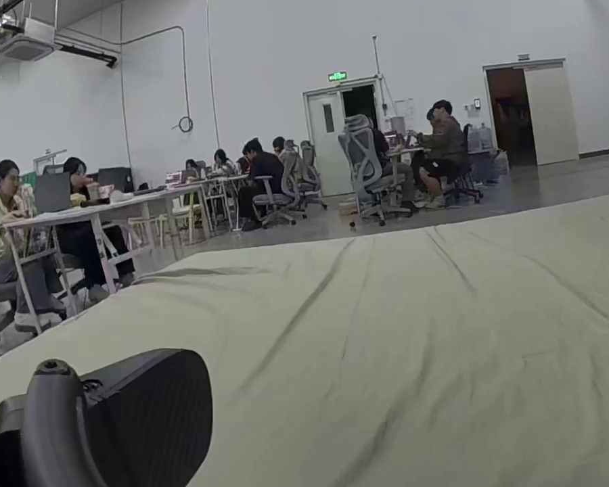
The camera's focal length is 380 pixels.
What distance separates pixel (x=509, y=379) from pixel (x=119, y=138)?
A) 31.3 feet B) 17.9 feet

A)

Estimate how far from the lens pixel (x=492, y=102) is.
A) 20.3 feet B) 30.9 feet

A)

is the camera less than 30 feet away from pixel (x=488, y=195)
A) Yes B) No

A)

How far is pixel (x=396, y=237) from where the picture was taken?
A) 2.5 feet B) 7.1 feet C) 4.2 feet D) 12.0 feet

C)

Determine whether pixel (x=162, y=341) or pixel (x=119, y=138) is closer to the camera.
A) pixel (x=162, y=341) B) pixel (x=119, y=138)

A)

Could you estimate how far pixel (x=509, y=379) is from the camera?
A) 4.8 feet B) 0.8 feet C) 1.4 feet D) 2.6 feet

C)

